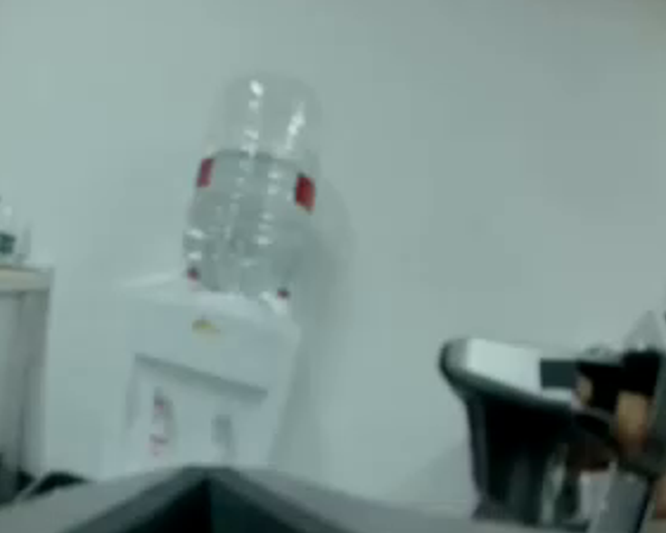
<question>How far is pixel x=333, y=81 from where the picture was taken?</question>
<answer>Around 95.9 cm</answer>
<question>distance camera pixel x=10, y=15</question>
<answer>Around 83.8 cm</answer>
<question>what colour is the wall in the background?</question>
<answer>pale grey-green</answer>
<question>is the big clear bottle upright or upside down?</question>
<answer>upside down</answer>
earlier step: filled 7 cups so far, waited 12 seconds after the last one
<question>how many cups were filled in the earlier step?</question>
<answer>7 cups</answer>
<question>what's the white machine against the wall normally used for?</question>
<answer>it's used for dispensing drinking water.</answer>
